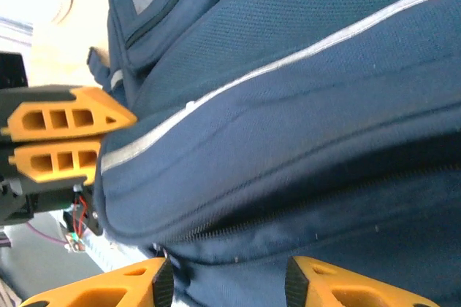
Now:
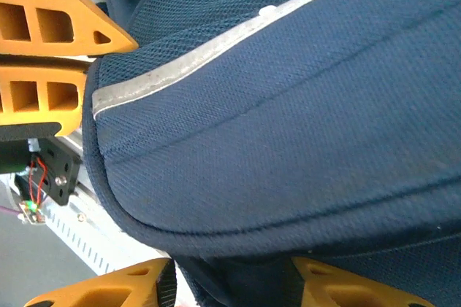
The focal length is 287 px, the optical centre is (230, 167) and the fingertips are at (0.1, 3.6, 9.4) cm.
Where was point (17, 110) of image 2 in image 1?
[61, 169]
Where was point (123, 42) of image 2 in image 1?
[125, 121]
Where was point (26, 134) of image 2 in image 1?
[67, 183]
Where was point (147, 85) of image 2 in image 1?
[129, 152]
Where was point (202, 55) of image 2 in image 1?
[156, 134]
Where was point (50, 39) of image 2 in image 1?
[80, 124]
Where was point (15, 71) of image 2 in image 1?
[60, 146]
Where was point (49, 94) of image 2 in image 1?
[79, 158]
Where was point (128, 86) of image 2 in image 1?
[120, 152]
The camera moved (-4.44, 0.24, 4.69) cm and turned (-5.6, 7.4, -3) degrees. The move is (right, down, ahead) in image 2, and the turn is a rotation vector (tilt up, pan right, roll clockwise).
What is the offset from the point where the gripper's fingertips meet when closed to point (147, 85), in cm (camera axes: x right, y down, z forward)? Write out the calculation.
Same point in image 1: (129, 152)
Lens distortion: small
Corrected for the turn = (129, 152) rotated by (5.6, -7.4, 3) degrees = (85, 115)
Shift in x = 85 - 147 = -62 px
Pixels from centre = 85 - 230 = -145 px
Depth = (focal length * move right - pixels from centre * move ahead) / shift = (287 * (-4.44) - (-145) * 4.69) / (-62) = (-1274.28 - (-680.05)) / (-62) = -594.23 / (-62) = 9.6 cm
Right of the camera = (x - centre x) * depth / focal length = (147 - 230) * 9.6 / 287 = -2.8 cm
Down from the camera = (y - centre y) * depth / focal length = (85 - 167) * 9.6 / 287 = -2.7 cm
Offset = (right, down, depth) - fingertips = (-2.8, -2.7, 9.6) - (0.1, 3.6, 9.4) = (-2.9, -6.3, 0.2) cm
Would the fingertips close on that exact spot? no
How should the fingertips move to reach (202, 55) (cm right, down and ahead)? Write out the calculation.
Same point in image 1: (156, 134)
Lens distortion: small
Corrected for the turn = (156, 134) rotated by (5.6, -7.4, 3) degrees = (116, 98)
Shift in x = 116 - 202 = -86 px
Pixels from centre = 116 - 230 = -114 px
Depth = (focal length * move right - pixels from centre * move ahead) / shift = (287 * (-4.44) - (-114) * 4.69) / (-86) = (-1274.28 - (-534.66)) / (-86) = -739.62 / (-86) = 8.6 cm
Right of the camera = (x - centre x) * depth / focal length = (202 - 230) * 8.6 / 287 = -0.8 cm
Down from the camera = (y - centre y) * depth / focal length = (55 - 167) * 8.6 / 287 = -3.4 cm
Offset = (right, down, depth) - fingertips = (-0.8, -3.4, 8.6) - (0.1, 3.6, 9.4) = (-0.9, -7.0, -0.8) cm
Would the fingertips close on that exact spot? no
